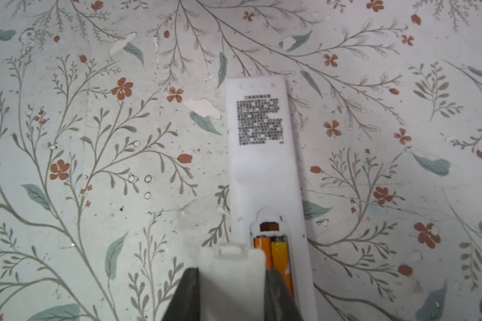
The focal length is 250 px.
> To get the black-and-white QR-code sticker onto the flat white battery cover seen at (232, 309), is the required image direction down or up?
down
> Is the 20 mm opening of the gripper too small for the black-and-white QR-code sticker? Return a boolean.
true
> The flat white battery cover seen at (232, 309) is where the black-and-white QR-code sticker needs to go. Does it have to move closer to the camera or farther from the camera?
closer
